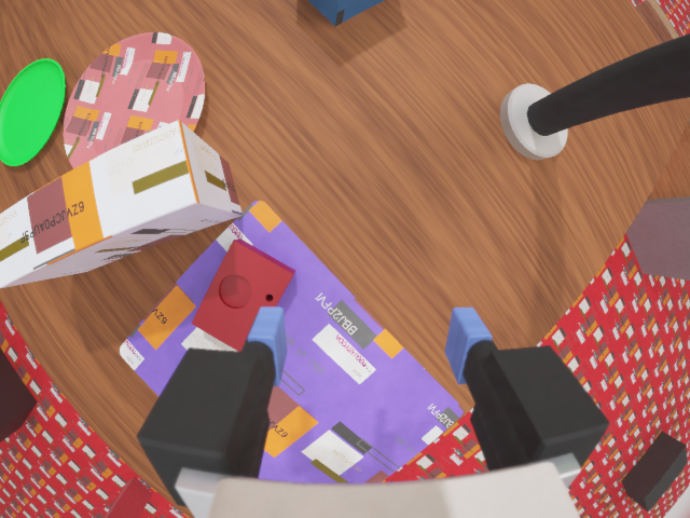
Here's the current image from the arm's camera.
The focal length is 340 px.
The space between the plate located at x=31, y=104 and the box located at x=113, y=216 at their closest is 0.111 meters.
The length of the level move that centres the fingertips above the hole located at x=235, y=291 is 0.090 meters.
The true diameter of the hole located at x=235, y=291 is 0.031 meters.
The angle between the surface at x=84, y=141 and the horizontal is 25 deg.
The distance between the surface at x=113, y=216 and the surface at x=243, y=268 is 0.128 meters.
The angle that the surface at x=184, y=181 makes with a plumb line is 89 deg.
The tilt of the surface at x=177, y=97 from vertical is 89 deg.
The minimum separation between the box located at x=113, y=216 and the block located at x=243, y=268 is 0.022 meters.
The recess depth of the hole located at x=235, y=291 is 0.006 meters.
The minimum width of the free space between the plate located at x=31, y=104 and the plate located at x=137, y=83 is 0.018 meters.
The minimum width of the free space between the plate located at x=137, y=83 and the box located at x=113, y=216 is 0.007 meters.
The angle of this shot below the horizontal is 83 deg.
